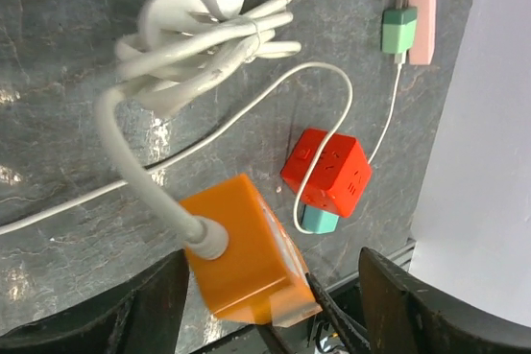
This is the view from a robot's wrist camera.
Annotating this image, I draw a line starting at the red cube socket and ending at the gripper. Does it head left or right?
Options: right | left

left

If a strip of tape covers one side edge of the picture far enough to hide the teal plug seen at (321, 222) but not the white plug seen at (223, 1), which edge is it on: right or left?
Options: left | right

right

With +z pointing forward from the camera, does the teal plug seen at (321, 222) have the lesser z coordinate compared with the orange block seen at (256, 284)?
Options: yes | no

no

If a sensor reports each object's distance from the lens in meters, which reading would be higher, the teal plug seen at (321, 222) or the white plug seen at (223, 1)?
Options: the white plug | the teal plug

the teal plug

Which word wrongly describes where the orange block seen at (256, 284) is relative to the red cube socket, left or right?
Options: left | right

right

With a barrier placed midway between the teal plug seen at (321, 222) and the white plug seen at (223, 1), which side of it in the image, right or left, would the arm reach to grab the white plug seen at (223, 1)?
Options: left | right

left

